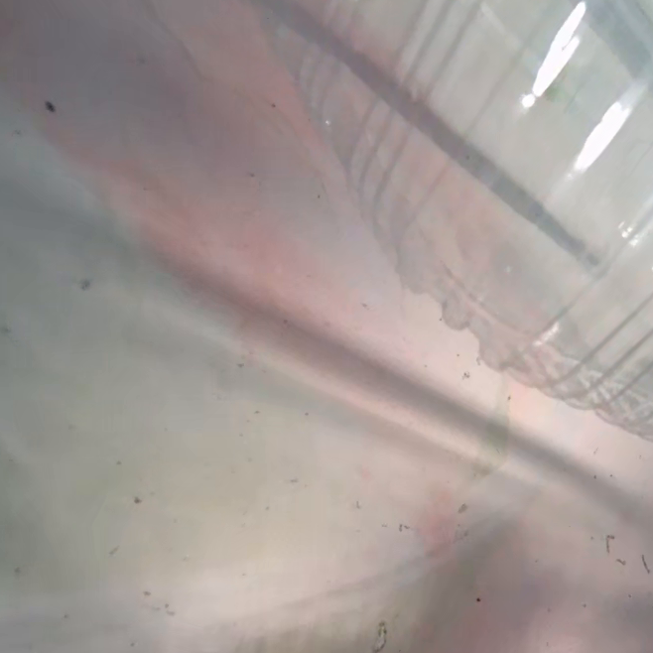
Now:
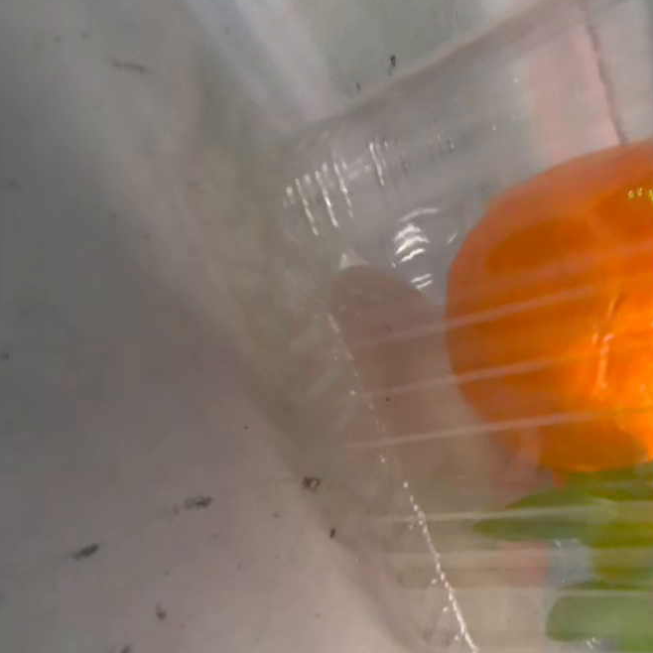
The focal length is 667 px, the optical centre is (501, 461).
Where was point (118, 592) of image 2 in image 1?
out of view
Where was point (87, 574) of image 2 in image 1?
out of view
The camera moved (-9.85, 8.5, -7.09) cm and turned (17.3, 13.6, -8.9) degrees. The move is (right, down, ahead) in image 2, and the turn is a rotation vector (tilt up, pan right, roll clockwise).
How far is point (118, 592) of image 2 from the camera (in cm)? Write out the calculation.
Match in image 1: out of view, so can't triangulate
Estimated depth: about 8.7 cm
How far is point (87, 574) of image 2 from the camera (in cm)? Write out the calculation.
Match in image 1: out of view, so can't triangulate
Estimated depth: about 8.3 cm
